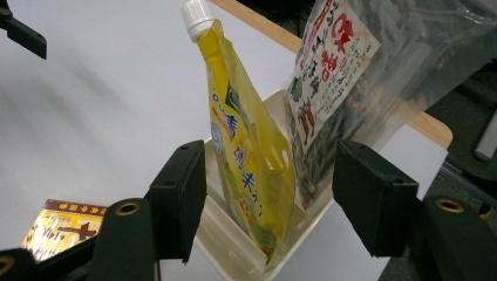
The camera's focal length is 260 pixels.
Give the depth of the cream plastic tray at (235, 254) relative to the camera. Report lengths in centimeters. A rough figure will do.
27 centimeters from the camera.
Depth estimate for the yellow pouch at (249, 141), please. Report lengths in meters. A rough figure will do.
0.17 meters, roughly.
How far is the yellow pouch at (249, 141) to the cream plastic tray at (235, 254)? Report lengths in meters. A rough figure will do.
It's about 0.16 meters.
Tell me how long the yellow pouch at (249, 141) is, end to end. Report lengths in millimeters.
Around 151 millimeters long.
